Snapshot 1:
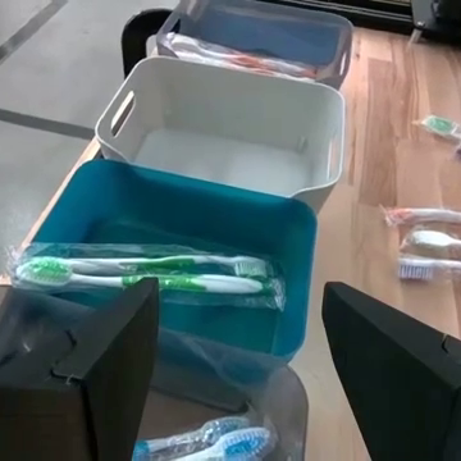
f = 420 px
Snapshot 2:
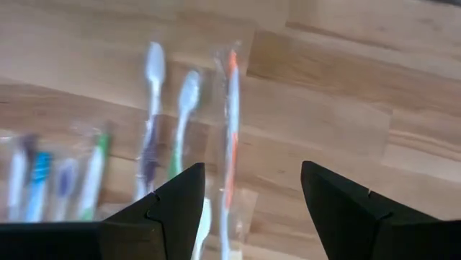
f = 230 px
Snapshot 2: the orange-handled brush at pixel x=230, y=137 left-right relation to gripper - Left.
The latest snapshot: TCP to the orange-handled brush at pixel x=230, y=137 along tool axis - 8cm.
